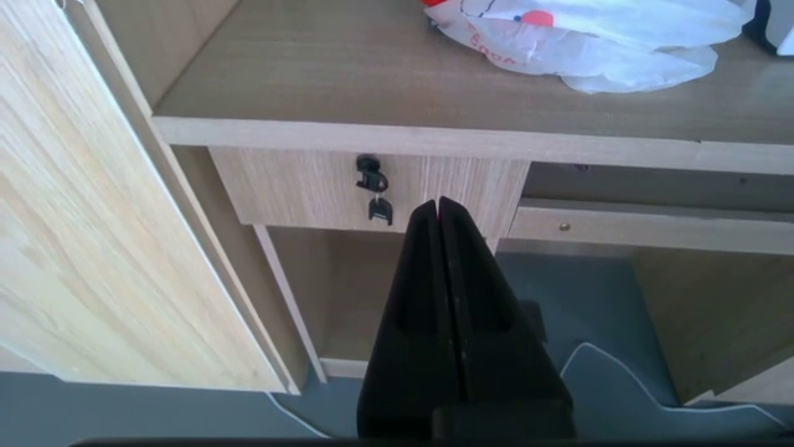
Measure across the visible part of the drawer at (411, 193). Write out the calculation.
True size ≈ 29.0 cm
Endpoints: (224, 185), (518, 199)
Size in pixels = sqrt((518 - 224)^2 + (199 - 185)^2) = 294 px
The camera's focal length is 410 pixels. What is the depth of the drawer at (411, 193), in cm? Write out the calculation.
Depth = focal length * true size / size in pixels = 410 * 29.0 / 294 = 40.4 cm
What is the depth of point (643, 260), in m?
1.070
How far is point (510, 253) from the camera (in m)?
1.159
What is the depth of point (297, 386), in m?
0.843
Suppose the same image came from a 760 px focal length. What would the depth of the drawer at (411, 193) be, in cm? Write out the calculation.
Depth = focal length * true size / size in pixels = 760 * 29.0 / 294 = 75.0 cm
